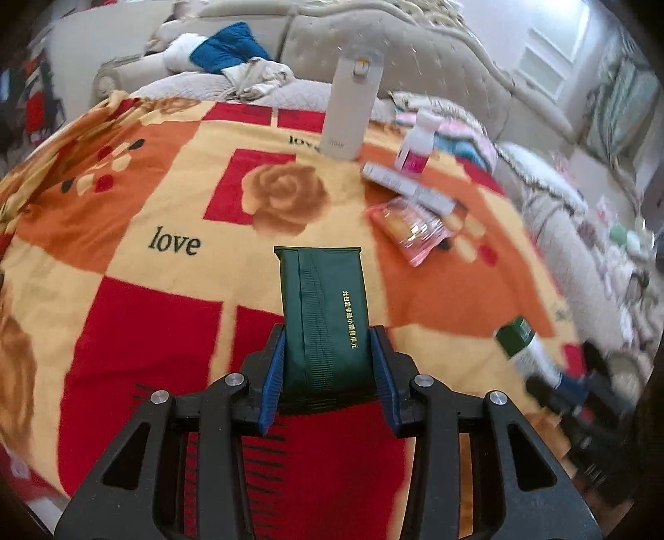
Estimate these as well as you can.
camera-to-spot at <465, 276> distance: 0.261 metres
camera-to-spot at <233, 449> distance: 0.051 metres
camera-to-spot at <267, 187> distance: 0.278 metres
